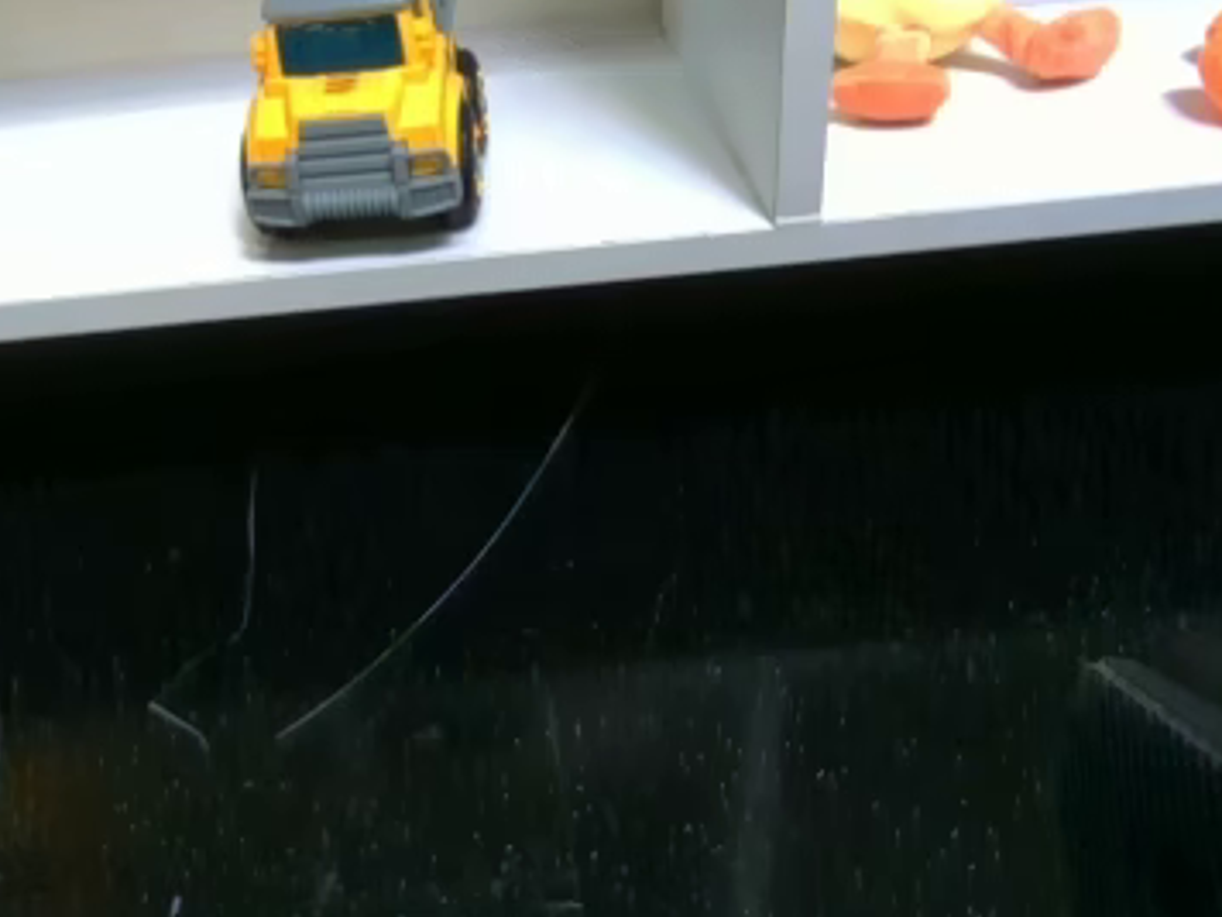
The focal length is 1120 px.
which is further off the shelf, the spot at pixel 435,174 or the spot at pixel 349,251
The spot at pixel 435,174.
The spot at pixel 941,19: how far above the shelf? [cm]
Approximately 2.2 centimetres.
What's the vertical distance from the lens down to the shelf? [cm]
Approximately 14.2 centimetres.
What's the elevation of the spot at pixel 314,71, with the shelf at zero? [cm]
Approximately 4.8 centimetres.
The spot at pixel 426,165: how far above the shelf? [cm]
Approximately 2.9 centimetres.
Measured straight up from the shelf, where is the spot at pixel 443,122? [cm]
Approximately 3.6 centimetres.
